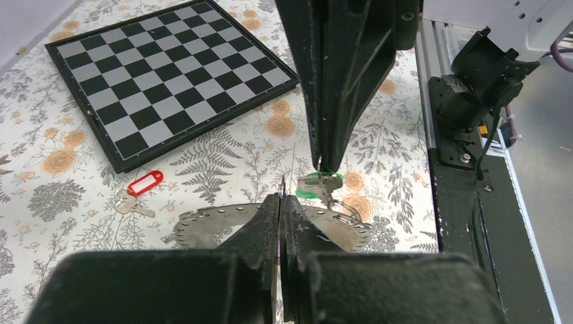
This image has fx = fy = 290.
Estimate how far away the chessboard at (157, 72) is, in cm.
49.9
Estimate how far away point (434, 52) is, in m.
0.602
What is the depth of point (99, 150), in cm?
41.0
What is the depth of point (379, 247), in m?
0.367
